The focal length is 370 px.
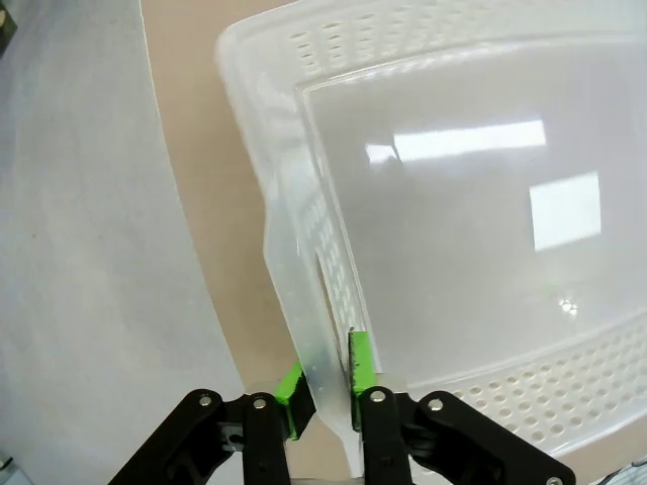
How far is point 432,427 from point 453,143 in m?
0.14

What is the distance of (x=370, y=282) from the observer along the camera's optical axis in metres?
0.20

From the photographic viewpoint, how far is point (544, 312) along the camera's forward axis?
0.649ft

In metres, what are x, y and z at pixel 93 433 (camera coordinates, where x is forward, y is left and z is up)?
(1.429, 1.167, -0.947)

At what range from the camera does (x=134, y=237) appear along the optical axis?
3.673 feet

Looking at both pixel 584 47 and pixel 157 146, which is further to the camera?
pixel 157 146

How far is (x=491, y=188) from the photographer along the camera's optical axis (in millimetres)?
178

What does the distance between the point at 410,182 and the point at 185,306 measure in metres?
1.13

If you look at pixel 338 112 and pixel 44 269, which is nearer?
pixel 338 112

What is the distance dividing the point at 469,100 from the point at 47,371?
6.466ft

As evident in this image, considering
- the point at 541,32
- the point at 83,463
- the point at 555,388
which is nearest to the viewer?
the point at 541,32

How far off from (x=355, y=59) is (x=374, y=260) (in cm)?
10.3

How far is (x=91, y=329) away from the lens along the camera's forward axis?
1242 millimetres

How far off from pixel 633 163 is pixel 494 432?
0.642ft

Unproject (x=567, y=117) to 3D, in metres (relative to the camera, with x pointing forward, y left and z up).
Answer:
(0.162, -0.135, 0.072)

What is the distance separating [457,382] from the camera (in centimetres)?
21.3

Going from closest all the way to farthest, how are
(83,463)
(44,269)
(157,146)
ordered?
(157,146)
(44,269)
(83,463)

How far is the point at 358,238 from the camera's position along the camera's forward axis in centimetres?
19.2

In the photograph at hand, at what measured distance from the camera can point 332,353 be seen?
0.408 feet

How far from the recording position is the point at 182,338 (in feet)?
3.94

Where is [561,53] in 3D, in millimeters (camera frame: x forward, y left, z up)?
(151, -131, 107)

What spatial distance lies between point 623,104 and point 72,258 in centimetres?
152.6

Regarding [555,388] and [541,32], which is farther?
[555,388]
